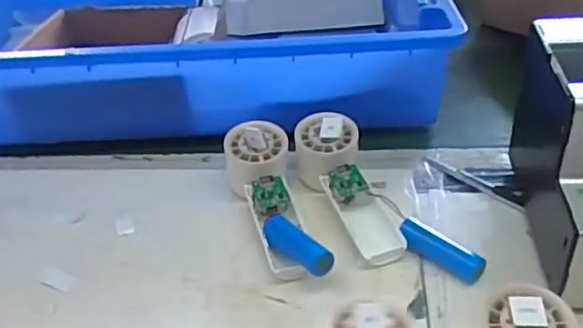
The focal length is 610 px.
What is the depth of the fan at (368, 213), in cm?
53.0
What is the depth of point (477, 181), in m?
0.571
